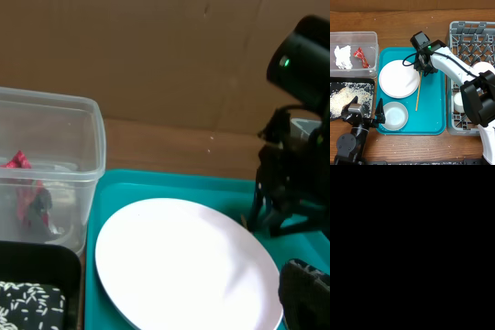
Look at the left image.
**I'd like the distance from the camera to the plate seen at column 184, row 267. (in centimetres)**
30.6 cm.

**Estimate the camera's range to pixel column 126, row 60. (in centimetres)**
Pixel column 126, row 60 sits about 56.1 cm away.

**Of pixel column 209, row 115 and pixel column 133, row 61, which is a longer way from the camera?**
It would be pixel column 209, row 115.

**Depth of pixel column 76, row 52 from the viewer? (in centimetres)**
Roughly 53.4 cm.

**Give me the range from the camera to pixel column 99, row 159. (in centimetres)**
I'd estimate 25.6 cm.

**What's the distance to pixel column 115, row 141 from the camera position? (in centimetres)**
It's 52.9 cm away.

**What's the camera depth reading for pixel column 117, row 260? (in centimetres)**
28.5 cm.

**How far off is the plate seen at column 184, row 267 from pixel column 117, row 260? (in centimetres)**
They're about 7.0 cm apart.

